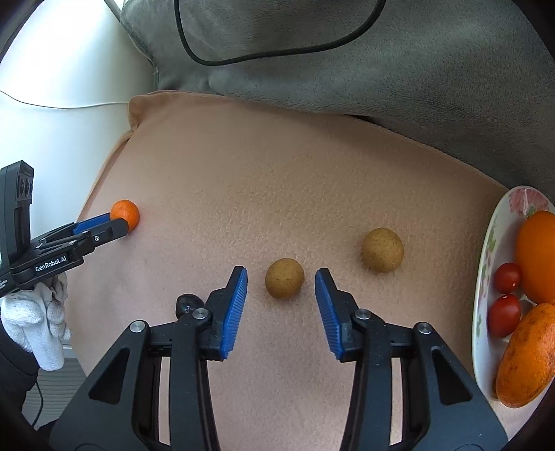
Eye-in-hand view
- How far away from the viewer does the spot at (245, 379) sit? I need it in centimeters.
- around 12.4 centimeters
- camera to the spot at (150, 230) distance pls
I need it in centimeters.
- around 19.2 centimeters
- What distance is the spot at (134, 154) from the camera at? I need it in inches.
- around 9.8 inches
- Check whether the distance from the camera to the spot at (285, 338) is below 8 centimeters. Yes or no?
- no
